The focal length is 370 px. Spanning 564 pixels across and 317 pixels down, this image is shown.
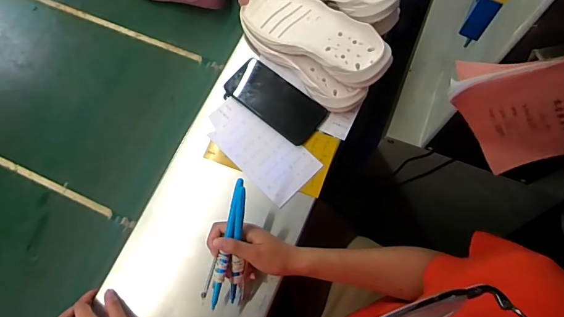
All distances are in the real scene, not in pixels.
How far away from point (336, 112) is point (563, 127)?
0.290 metres

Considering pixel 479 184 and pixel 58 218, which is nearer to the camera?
pixel 58 218

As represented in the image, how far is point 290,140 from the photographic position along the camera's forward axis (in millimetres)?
590

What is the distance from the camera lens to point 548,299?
0.277 m

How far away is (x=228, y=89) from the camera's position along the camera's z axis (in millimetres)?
620

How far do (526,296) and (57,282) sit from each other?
0.609m

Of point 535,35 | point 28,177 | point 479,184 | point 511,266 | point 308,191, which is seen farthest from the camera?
point 479,184

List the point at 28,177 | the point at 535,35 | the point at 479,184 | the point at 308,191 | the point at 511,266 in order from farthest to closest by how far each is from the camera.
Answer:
the point at 479,184 > the point at 28,177 > the point at 308,191 > the point at 535,35 > the point at 511,266

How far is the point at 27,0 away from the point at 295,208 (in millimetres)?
687

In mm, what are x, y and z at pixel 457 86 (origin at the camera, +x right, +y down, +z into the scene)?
(181, -75, 384)

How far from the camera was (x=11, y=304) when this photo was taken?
0.565m

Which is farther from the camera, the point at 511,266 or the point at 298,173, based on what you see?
the point at 298,173

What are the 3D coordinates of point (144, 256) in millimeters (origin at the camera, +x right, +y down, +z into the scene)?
(-204, 146, 554)

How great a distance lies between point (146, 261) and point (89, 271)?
9.9 cm

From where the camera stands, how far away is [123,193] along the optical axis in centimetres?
60.2

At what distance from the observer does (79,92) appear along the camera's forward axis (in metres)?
0.668

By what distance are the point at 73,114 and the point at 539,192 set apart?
813mm

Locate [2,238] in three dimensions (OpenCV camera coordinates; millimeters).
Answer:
(-445, 127, 594)

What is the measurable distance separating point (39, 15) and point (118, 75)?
22.9 centimetres

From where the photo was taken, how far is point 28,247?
0.590m

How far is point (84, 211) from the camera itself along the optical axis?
60.3cm

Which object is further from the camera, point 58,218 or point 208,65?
point 208,65

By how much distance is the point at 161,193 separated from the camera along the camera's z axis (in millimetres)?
570
